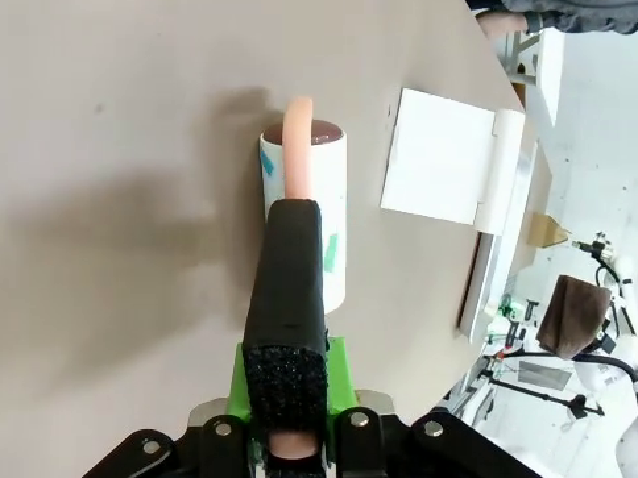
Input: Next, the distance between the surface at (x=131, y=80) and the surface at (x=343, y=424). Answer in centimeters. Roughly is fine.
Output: around 15 centimeters
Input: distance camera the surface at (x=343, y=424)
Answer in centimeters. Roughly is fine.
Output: around 11 centimeters
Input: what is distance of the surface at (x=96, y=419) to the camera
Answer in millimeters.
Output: around 192 millimeters
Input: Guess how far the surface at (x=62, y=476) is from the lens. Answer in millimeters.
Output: around 178 millimeters
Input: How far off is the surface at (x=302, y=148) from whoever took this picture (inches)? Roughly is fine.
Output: around 8 inches
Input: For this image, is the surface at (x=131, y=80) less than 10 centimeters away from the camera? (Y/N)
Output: N
